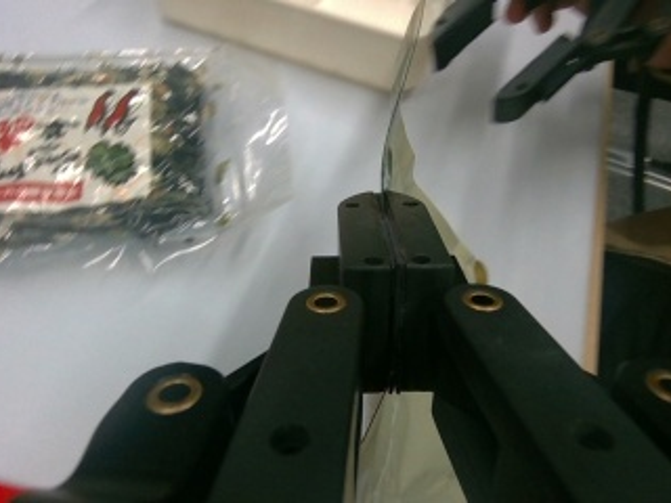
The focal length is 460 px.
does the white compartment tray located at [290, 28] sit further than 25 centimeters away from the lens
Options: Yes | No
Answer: Yes
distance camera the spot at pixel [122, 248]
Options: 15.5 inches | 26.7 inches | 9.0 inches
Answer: 9.0 inches
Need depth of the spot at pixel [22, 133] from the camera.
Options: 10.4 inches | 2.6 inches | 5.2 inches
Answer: 10.4 inches
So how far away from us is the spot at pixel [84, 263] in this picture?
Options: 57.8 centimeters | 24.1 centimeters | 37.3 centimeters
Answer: 24.1 centimeters
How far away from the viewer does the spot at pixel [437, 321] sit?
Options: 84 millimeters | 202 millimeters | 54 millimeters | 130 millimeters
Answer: 84 millimeters
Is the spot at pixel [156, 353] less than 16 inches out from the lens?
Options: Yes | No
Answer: Yes
